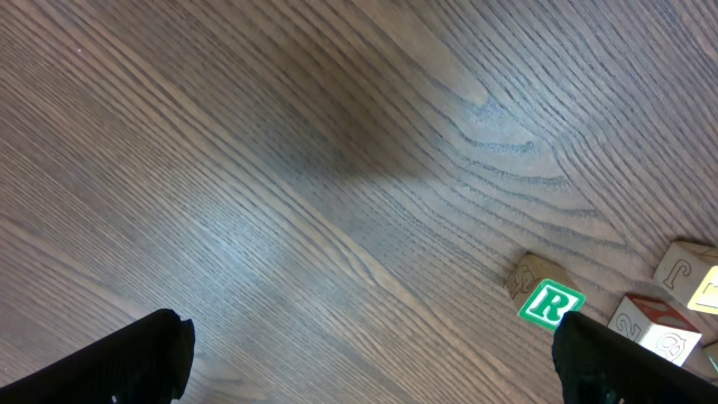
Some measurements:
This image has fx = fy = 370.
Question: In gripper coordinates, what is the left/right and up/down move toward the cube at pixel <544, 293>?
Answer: 0.11 m right, 0.07 m down

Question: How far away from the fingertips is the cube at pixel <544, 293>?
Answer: ~0.16 m

